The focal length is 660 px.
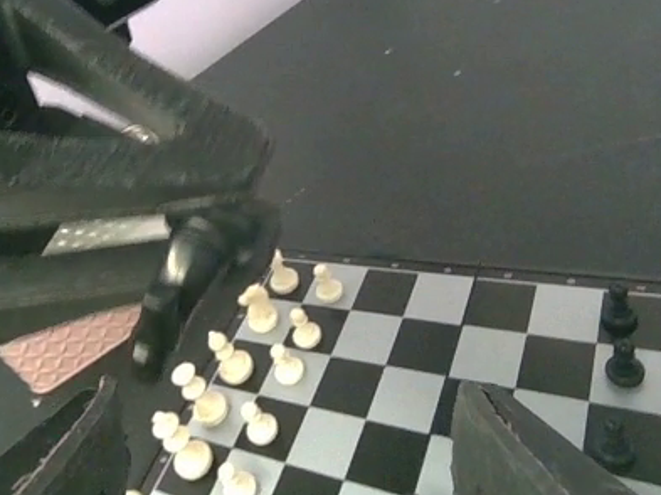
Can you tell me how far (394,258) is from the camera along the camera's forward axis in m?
0.42

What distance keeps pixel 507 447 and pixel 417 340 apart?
0.28 meters

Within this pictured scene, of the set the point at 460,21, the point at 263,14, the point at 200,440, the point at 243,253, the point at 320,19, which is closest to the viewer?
the point at 243,253

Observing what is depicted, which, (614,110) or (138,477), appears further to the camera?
(614,110)

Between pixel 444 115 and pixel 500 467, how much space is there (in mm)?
455

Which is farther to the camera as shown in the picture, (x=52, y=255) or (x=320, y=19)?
(x=320, y=19)

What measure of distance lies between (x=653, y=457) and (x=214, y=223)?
24.6 cm

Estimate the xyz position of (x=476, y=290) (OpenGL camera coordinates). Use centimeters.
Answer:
(7.8, -2.3, -36.7)

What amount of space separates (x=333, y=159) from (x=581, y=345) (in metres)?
0.25

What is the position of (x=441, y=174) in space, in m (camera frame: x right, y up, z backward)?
(0.076, 0.051, -0.464)

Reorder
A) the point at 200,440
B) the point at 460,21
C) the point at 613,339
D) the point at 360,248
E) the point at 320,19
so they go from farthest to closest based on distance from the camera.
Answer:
the point at 320,19 → the point at 460,21 → the point at 360,248 → the point at 200,440 → the point at 613,339

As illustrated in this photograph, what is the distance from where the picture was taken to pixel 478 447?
0.283 feet

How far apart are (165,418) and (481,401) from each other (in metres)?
0.25

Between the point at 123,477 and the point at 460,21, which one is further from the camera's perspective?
the point at 460,21

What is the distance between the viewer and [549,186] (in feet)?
1.40

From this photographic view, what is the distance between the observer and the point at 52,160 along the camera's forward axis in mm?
101

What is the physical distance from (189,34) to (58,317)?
2.240ft

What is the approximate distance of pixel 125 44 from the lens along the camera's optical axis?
0.12 meters

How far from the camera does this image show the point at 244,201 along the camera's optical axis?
0.364 ft

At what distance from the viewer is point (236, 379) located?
36.5 centimetres

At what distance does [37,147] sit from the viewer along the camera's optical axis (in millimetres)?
102

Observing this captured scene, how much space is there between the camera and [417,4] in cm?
65.4

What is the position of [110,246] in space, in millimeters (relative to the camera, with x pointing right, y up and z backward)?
(-45, 0, -130)
